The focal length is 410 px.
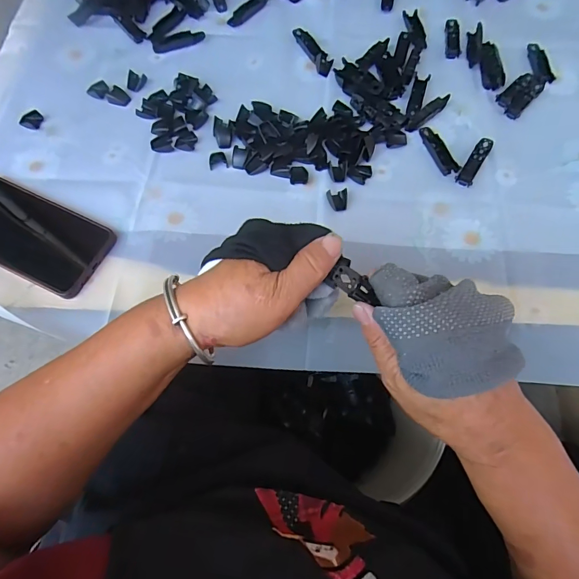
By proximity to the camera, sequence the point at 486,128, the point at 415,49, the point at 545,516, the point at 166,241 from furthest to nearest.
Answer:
the point at 415,49
the point at 486,128
the point at 166,241
the point at 545,516

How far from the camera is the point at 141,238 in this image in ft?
1.296

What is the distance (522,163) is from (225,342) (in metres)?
0.374

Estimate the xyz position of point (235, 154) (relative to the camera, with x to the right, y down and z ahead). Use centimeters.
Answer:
(-5.8, -14.3, 43.3)

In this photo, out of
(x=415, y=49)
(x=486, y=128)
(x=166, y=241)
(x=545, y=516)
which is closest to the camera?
(x=545, y=516)

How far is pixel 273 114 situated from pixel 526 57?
0.309 m

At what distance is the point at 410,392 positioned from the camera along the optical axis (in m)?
0.240

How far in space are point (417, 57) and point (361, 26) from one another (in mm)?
86

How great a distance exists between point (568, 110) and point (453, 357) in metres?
0.400

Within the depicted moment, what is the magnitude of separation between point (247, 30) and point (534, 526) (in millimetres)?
569

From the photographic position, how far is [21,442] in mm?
229

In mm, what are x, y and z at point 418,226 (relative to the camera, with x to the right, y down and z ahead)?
(126, -62, 402)

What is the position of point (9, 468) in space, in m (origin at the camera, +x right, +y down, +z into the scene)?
(-0.157, 0.100, 0.229)

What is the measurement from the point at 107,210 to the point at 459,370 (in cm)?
35.3

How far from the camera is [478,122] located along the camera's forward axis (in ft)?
1.465

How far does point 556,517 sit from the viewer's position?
0.757 feet

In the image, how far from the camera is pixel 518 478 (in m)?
0.235

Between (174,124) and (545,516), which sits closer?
(545,516)

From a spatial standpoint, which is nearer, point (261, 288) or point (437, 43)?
point (261, 288)

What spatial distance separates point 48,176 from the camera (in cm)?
43.1

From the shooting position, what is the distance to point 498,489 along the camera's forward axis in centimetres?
23.9

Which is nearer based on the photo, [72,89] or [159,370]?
[159,370]

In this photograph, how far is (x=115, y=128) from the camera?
45.3 cm
